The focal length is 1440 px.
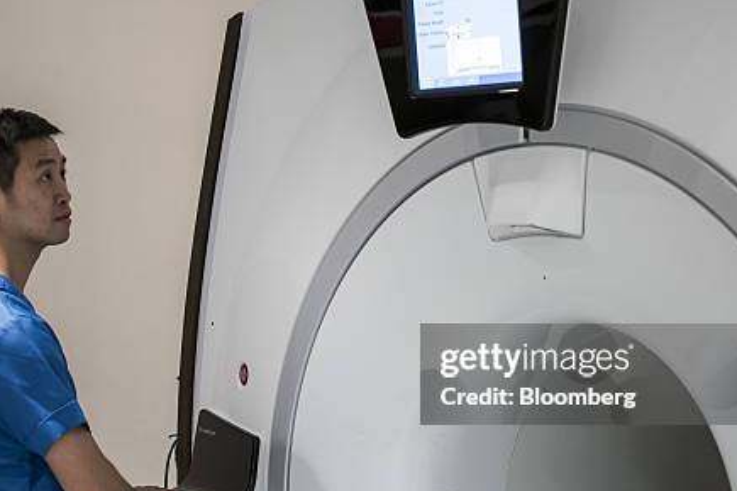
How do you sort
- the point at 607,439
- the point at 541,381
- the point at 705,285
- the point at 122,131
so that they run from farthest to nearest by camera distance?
the point at 122,131 > the point at 607,439 > the point at 541,381 > the point at 705,285

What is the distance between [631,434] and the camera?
7.37ft

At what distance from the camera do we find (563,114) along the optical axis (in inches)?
66.9

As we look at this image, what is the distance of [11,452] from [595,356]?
83 cm

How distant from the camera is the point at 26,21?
3901 millimetres

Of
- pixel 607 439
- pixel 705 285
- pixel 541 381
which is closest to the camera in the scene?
pixel 705 285

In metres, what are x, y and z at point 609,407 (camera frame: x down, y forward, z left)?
(0.21, 1.84, -0.31)

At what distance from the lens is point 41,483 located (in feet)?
6.68

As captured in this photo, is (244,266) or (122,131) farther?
(122,131)

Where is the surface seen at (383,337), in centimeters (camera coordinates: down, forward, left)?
(12, 193, -2)

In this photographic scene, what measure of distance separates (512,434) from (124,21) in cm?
236

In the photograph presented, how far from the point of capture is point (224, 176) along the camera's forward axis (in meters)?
2.21

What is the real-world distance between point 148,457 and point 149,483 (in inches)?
2.9

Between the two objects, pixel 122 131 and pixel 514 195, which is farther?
pixel 122 131

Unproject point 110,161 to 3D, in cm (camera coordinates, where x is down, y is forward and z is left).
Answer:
(-24, 406, 73)

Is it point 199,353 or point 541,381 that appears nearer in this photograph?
point 541,381

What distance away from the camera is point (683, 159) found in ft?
5.14

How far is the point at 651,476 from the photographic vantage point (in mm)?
2255

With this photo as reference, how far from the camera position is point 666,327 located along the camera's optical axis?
1587mm

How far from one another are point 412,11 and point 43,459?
32.6 inches

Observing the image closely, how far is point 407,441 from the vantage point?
1945 mm

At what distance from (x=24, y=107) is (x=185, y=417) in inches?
73.6

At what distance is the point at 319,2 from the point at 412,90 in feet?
1.07
